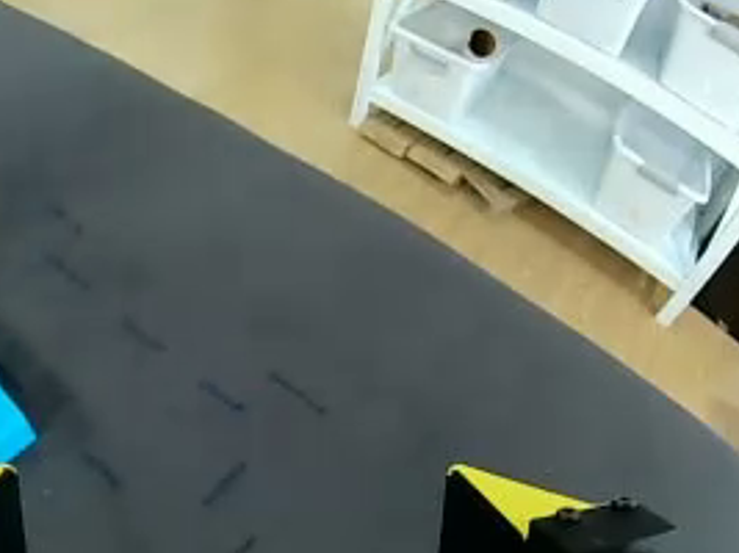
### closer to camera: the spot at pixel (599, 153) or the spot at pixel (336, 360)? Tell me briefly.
Looks like the spot at pixel (336, 360).

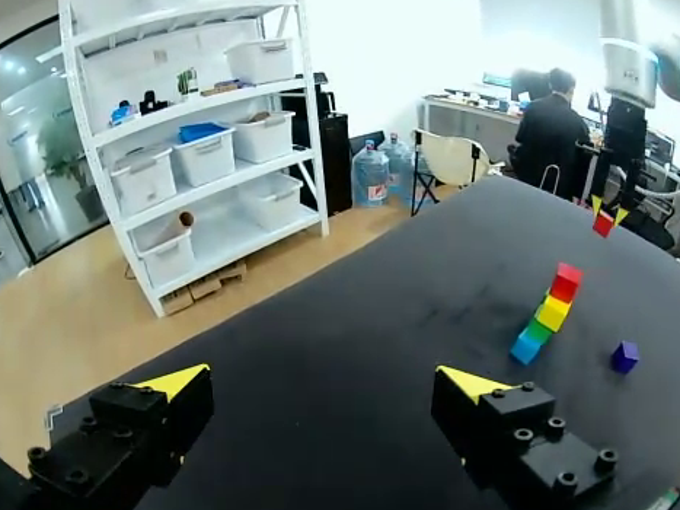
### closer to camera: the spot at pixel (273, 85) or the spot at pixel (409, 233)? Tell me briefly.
Looks like the spot at pixel (409, 233).

